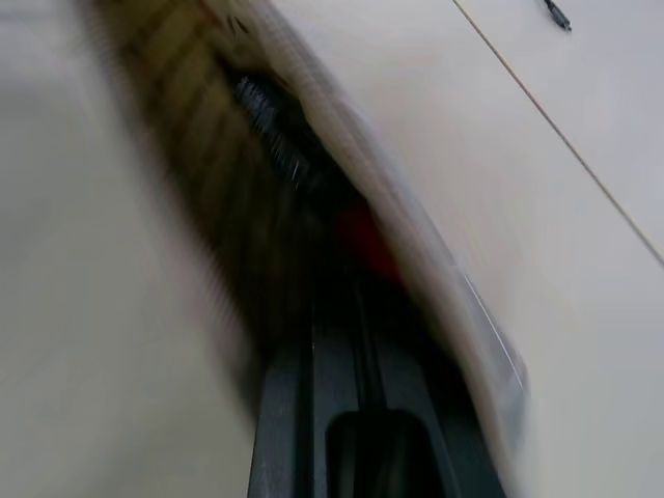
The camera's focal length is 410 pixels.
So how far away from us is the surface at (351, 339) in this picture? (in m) 0.066 m.
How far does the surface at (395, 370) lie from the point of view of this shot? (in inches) 2.4 in.
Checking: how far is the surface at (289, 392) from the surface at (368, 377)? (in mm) 12 mm.
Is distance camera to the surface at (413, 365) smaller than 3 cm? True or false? False.
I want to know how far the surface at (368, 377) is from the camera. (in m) 0.061 m.
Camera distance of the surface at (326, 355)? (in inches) 2.5 in.
